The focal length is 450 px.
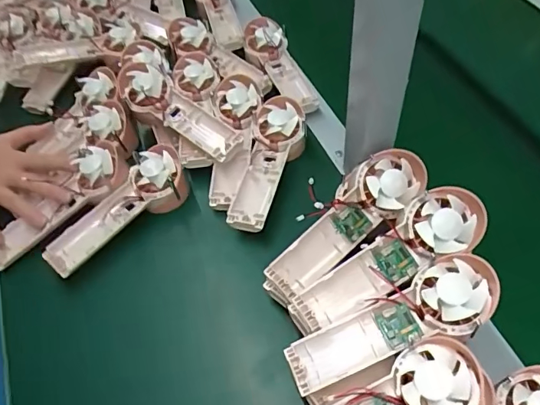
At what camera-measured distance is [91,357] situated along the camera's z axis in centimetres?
44.6

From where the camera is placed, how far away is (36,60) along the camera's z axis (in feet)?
2.153

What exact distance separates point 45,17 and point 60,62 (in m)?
0.095

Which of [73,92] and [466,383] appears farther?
[73,92]

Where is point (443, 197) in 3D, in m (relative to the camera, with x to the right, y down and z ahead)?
(0.153, -0.004, 0.394)

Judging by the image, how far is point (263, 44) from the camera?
0.654 meters

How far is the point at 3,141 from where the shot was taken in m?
0.559

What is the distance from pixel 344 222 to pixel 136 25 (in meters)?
0.451

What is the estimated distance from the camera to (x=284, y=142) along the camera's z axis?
21.34 inches

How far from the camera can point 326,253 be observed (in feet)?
1.446

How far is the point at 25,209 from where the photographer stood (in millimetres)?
511

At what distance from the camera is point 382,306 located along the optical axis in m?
0.371

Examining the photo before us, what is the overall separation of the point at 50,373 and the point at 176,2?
546mm

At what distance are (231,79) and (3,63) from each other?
1.139 ft

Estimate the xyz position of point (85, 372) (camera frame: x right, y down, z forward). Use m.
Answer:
(-0.182, 0.168, 0.448)

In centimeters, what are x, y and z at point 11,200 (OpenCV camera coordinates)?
(-28.6, -0.2, 51.2)

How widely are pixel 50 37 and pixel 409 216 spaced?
568 mm

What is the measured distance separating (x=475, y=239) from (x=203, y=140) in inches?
12.59

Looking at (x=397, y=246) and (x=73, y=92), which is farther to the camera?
(x=73, y=92)

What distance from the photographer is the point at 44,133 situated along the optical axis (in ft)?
1.869

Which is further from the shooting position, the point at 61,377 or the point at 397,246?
the point at 61,377

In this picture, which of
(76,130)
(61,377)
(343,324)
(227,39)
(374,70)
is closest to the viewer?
(343,324)

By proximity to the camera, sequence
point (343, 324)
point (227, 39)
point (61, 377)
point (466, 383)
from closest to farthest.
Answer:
1. point (466, 383)
2. point (343, 324)
3. point (61, 377)
4. point (227, 39)
